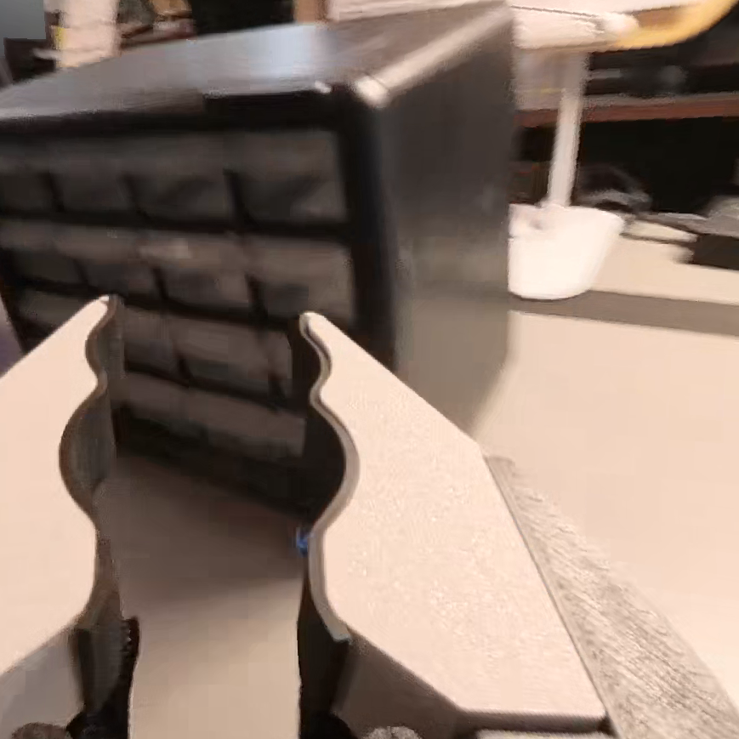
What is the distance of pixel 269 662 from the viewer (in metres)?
0.293

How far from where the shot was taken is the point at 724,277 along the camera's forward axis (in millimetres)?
547

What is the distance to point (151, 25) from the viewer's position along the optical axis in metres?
4.735

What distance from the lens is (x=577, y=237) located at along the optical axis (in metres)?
0.614

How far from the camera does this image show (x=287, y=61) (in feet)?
0.914

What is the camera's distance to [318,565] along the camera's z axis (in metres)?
0.078

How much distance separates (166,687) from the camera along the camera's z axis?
11.08 inches

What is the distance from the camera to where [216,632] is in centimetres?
30.5

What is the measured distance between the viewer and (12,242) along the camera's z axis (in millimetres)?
357
